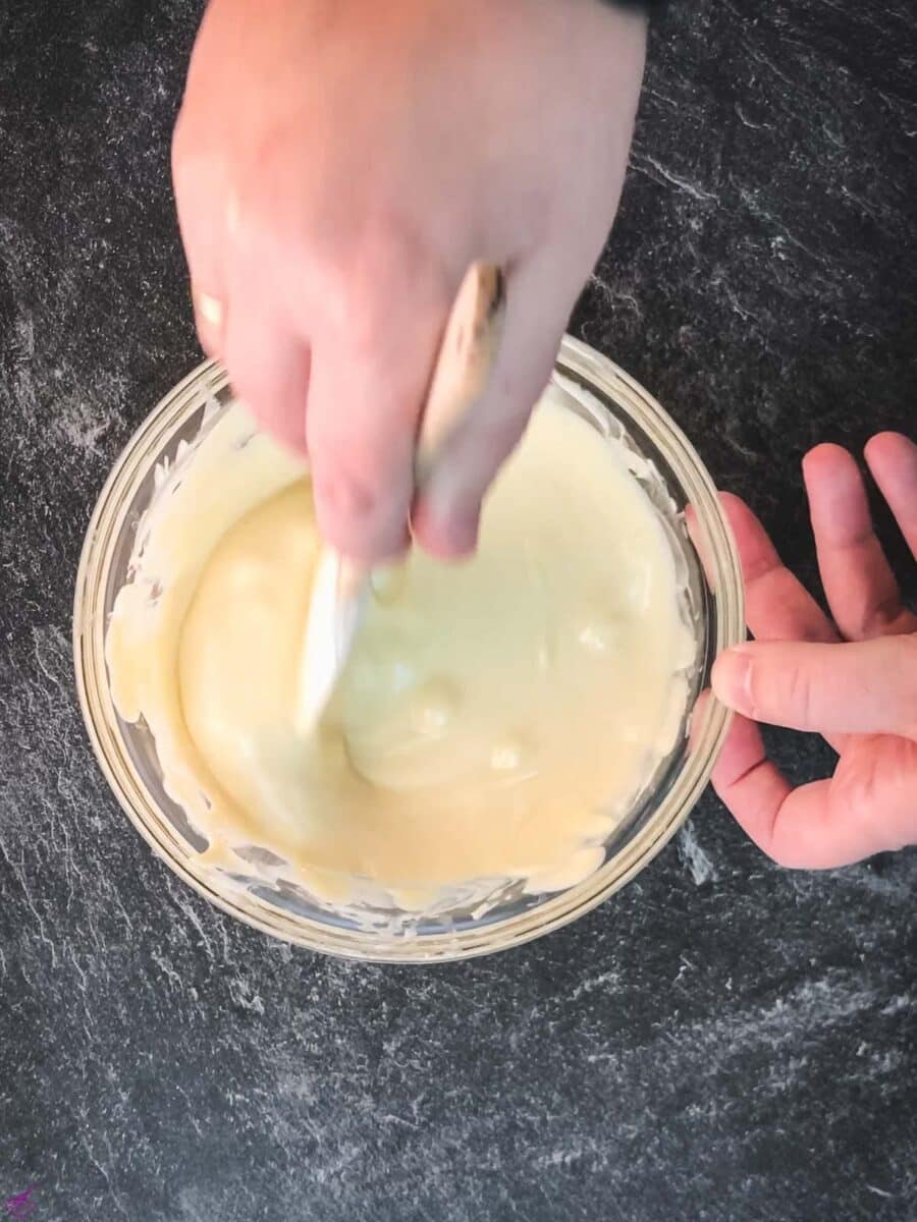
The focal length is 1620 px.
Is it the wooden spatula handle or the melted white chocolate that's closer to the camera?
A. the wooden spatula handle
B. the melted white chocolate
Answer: A
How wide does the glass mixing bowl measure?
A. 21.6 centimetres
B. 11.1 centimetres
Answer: A
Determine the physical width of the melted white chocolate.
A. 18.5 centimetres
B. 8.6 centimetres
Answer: A
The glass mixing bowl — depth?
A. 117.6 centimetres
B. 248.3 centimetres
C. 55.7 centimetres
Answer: C
